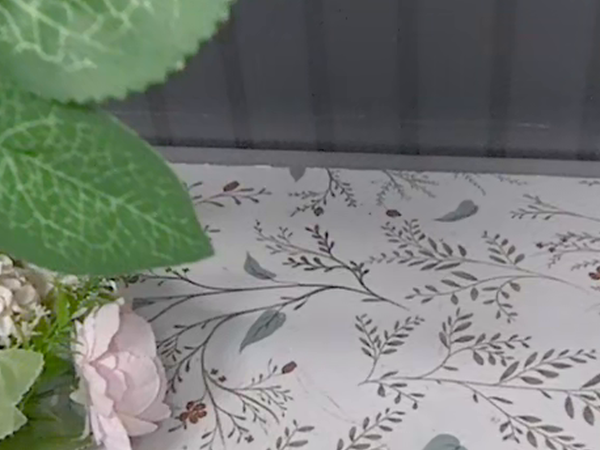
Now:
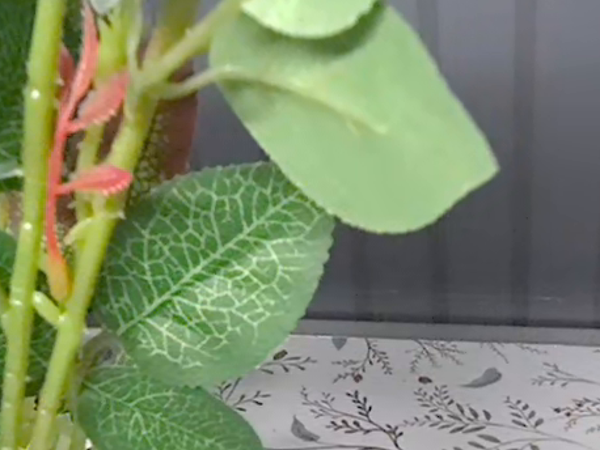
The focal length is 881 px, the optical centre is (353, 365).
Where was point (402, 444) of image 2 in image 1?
[368, 282]
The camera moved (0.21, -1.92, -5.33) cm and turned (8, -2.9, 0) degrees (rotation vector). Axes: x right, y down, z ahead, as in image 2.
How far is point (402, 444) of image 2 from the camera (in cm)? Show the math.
Match in image 1: (368, 282)
Lens distortion: small, but non-square pixels can throw off triangulation
Depth by eye ≈ 52.8 cm
